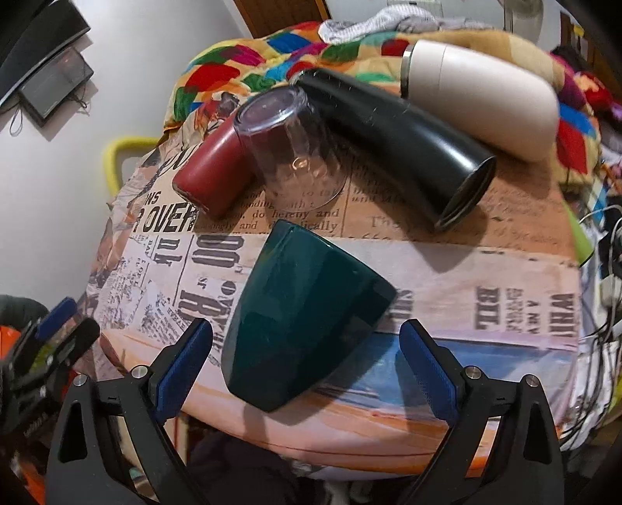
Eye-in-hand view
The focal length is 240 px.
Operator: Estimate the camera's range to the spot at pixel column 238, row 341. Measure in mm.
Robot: 112 millimeters, roughly.
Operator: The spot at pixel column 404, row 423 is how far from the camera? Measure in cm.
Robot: Estimated at 11.0 centimeters.
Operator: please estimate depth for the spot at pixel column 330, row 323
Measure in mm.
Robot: Depth: 98 millimeters.
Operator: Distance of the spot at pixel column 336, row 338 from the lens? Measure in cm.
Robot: The spot at pixel column 336, row 338 sits about 10.1 centimeters away.
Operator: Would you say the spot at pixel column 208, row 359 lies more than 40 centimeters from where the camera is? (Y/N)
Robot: N
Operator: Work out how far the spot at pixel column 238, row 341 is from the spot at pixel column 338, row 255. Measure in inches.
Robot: Looks like 2.6 inches.
